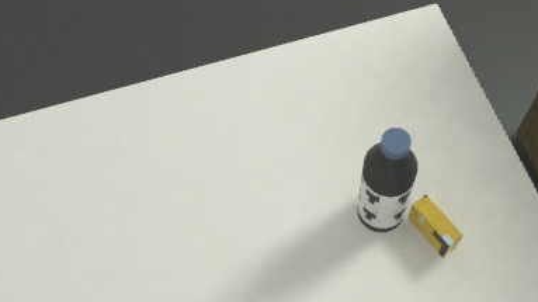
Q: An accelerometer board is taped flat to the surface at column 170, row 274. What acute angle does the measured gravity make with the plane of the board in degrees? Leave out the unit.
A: 90
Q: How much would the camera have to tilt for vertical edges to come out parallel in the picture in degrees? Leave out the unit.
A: 63
